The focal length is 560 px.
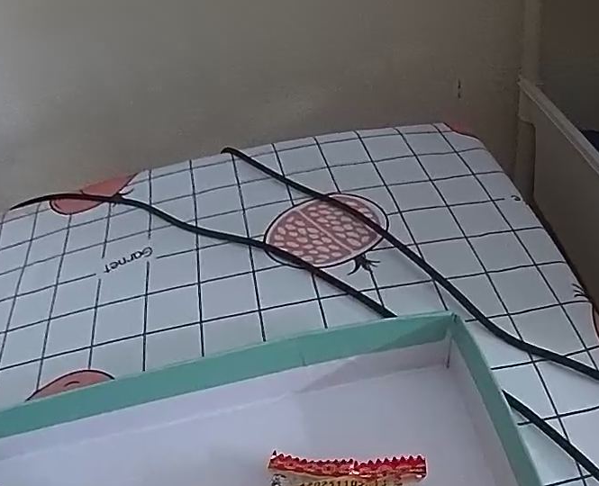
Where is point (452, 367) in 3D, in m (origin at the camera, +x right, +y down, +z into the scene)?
(0.064, 0.049, 0.221)

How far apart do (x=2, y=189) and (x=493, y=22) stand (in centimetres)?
44.5

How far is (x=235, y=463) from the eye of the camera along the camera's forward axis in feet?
0.662

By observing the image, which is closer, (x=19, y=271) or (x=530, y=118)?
(x=19, y=271)

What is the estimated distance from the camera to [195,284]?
290 mm

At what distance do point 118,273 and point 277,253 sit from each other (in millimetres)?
93

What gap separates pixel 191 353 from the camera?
0.830ft

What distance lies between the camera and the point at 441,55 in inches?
17.30

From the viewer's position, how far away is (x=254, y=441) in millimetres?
209

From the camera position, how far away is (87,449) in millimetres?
213

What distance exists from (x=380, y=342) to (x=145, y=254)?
0.161 m

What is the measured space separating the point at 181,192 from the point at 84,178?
15.8 cm

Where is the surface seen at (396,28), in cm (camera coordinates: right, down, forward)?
(7.9, -17.9, 42.4)

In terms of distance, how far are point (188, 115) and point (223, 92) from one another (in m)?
0.035

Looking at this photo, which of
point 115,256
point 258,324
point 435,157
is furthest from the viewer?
point 435,157

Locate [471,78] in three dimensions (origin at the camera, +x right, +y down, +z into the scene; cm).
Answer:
(14.6, -15.0, 45.3)

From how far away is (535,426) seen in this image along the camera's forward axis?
0.669 ft

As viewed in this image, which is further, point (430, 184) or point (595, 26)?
point (595, 26)

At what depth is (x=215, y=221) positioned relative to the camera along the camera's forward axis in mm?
332

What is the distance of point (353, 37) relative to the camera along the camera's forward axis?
0.428 metres

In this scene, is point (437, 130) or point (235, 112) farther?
point (235, 112)

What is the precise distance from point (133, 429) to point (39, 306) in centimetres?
12.3

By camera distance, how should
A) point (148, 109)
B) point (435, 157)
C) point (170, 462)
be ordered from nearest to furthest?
1. point (170, 462)
2. point (435, 157)
3. point (148, 109)
